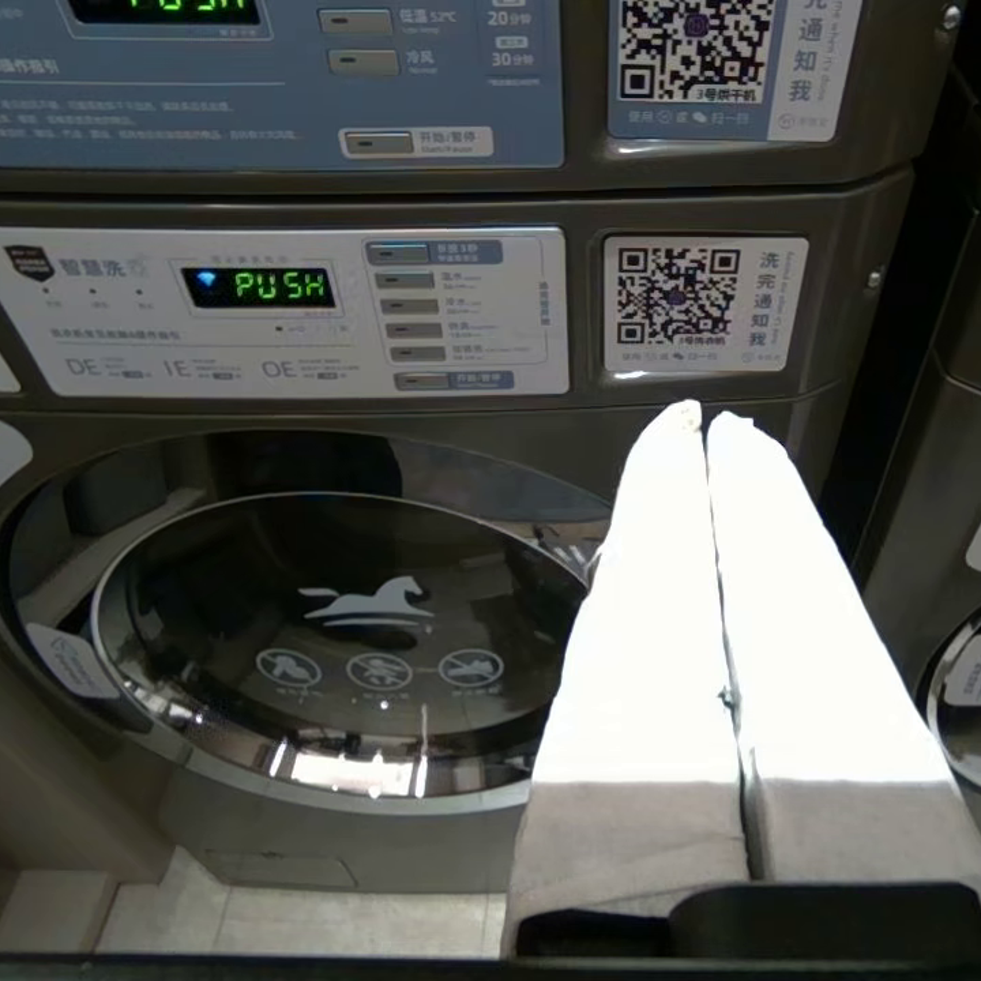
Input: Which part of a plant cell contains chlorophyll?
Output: Chlorophyll is found in the chloroplasts.
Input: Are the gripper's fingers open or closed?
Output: The gripper is closed, or very nearly so, with its two fingers side by side.
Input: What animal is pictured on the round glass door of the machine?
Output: A running horse
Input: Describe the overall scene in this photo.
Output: A gripper with two pale fingers is in front of dark grey laundry machines stacked one above the other. The lower machine has a round glass door and a light control panel with a lit display, and the upper one has a blue panel. Pale floor tiles are visible at the bottom left.
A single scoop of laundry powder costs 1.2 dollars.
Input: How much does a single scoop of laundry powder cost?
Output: A single scoop of laundry powder costs 1.2 dollars.
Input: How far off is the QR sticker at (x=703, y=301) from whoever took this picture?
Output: As far as I can tell, the QR sticker at (x=703, y=301) is 46.6 centimetres from the camera.
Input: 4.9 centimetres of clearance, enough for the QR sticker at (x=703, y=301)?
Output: Nope
